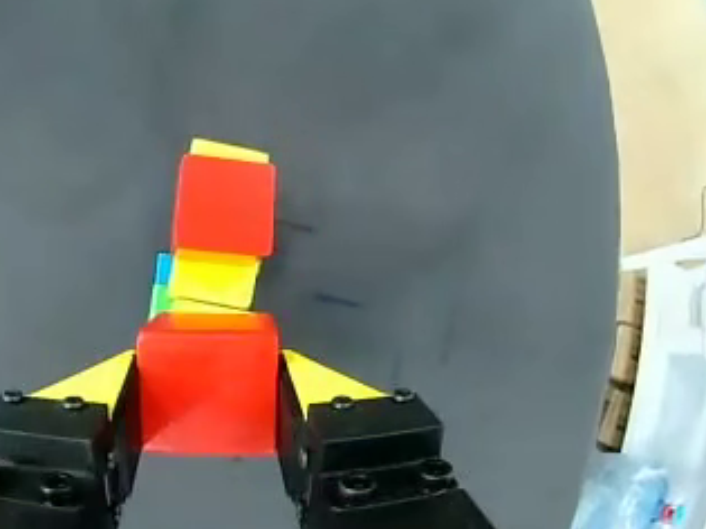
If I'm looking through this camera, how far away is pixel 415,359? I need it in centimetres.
28.9 cm

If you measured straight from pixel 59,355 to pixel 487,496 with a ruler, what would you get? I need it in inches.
11.5 in

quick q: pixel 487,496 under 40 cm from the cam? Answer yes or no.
yes

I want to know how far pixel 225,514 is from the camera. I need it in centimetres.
23.6 cm

